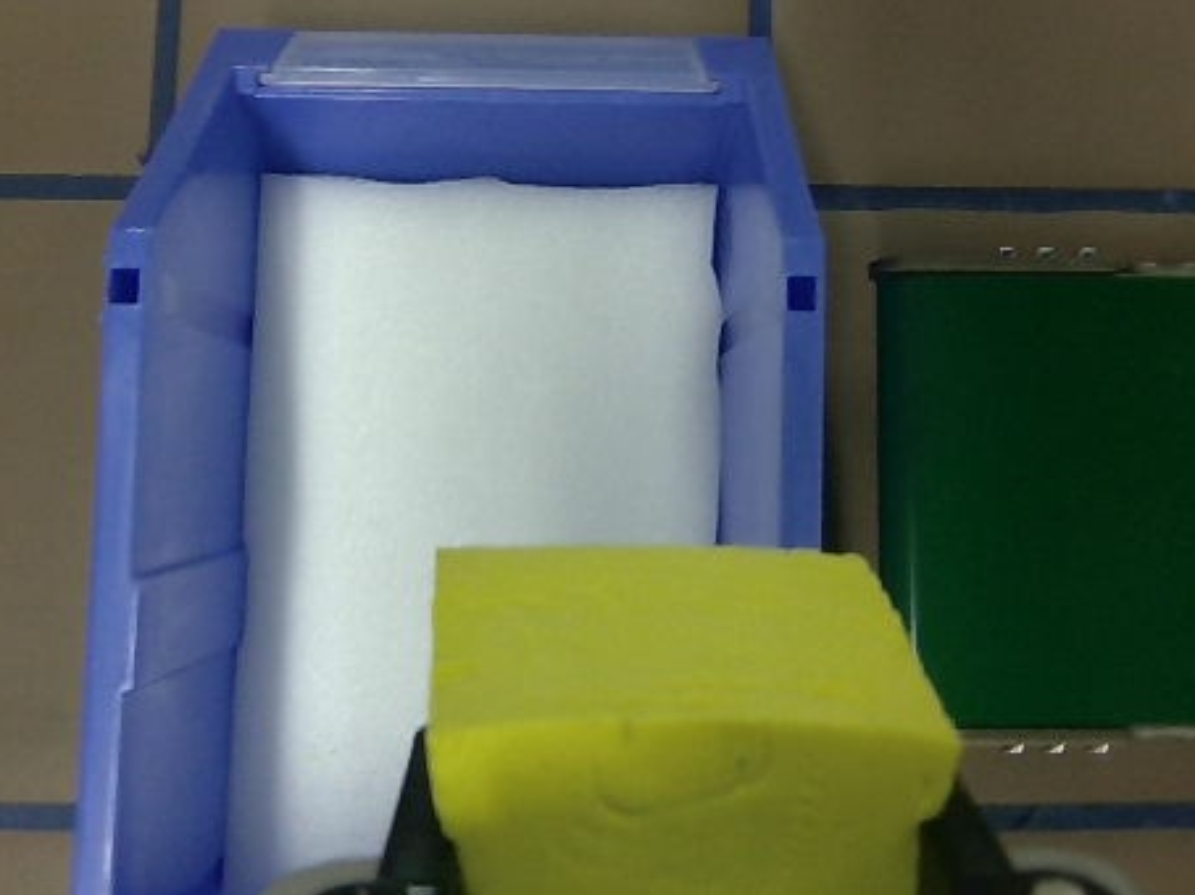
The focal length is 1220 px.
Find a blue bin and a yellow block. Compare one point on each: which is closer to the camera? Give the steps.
Blue bin: at (561, 109), depth ≈ 42.1 cm
Yellow block: at (690, 748), depth ≈ 12.7 cm
Compare the depths: 12.7 < 42.1
Answer: yellow block
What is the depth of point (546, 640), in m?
0.142
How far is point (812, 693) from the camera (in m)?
0.133
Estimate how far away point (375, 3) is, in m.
0.489
